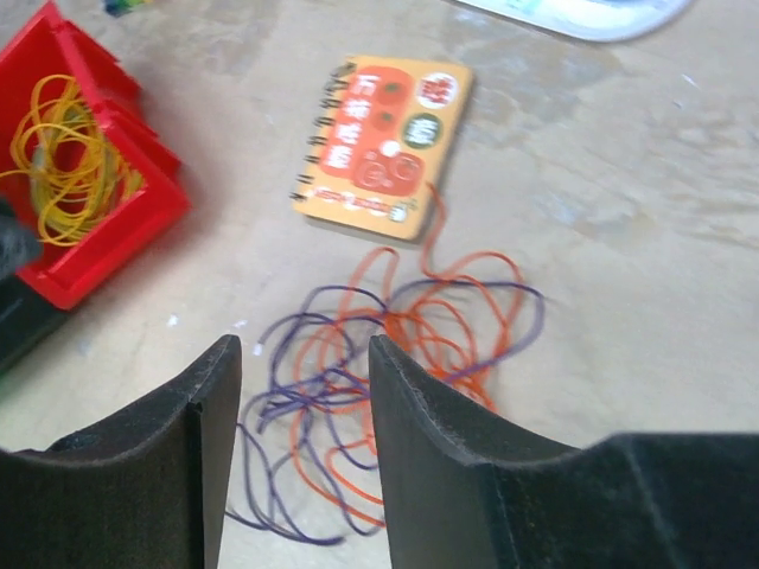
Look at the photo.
Query: After a 50 cm push forward along its pointing axis, is the end effector still shy of the spiral notebook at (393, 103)? Return JSON.
Result: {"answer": false}
Query: How far does the spiral notebook sit to either side of the jaws? Use centimetres. No need to be exact. Return JSON. Count right as positive.
Result: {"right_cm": 5}
